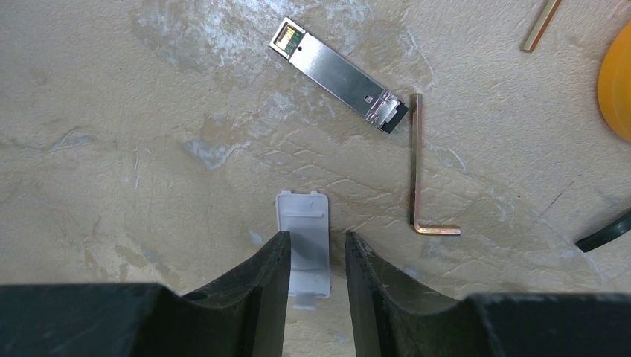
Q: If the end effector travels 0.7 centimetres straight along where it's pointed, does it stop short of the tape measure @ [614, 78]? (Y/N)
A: Y.
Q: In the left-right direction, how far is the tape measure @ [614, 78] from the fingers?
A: Maybe 10.1 centimetres to the right.
